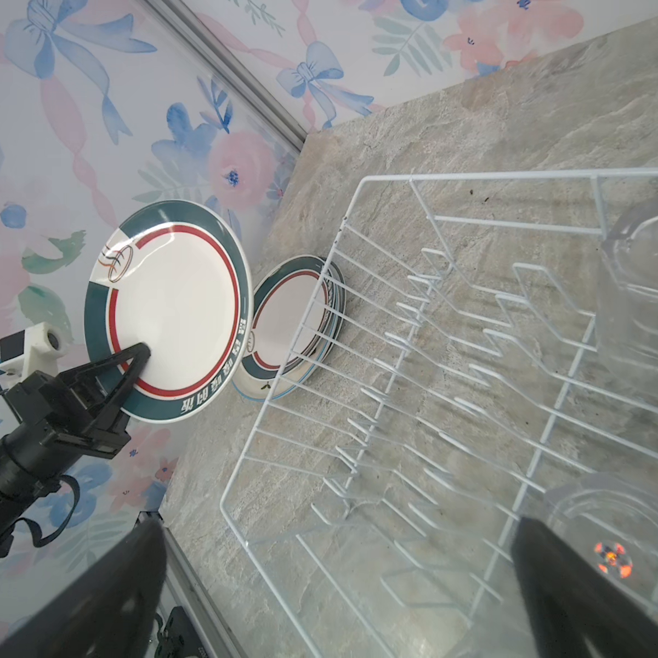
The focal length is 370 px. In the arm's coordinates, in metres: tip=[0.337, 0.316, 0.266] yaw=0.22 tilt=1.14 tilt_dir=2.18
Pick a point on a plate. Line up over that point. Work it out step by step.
Plate: at (168, 289)
Spot straight below the gripper: (559, 550)
Error right in the picture: about -0.277 m
Error up in the picture: about 0.236 m
Picture right, in the arm's axes = (cos(yaw), sin(yaw)) = (cos(0.22), sin(0.22)) = (0.976, 0.218)
Picture up, in the arm's axes = (-sin(yaw), cos(yaw)) = (-0.218, 0.976)
Move = error right * picture right + error up * picture up = -0.277 * (0.976, 0.218) + 0.236 * (-0.218, 0.976) = (-0.322, 0.170) m
Goal = tip + move = (0.337, 0.316) + (-0.322, 0.170) = (0.015, 0.486) m
Length of the move = sqrt((-0.322)^2 + 0.170^2) = 0.364 m
Lined up to begin with (within 0.02 m)? 0.364 >= 0.02, so no
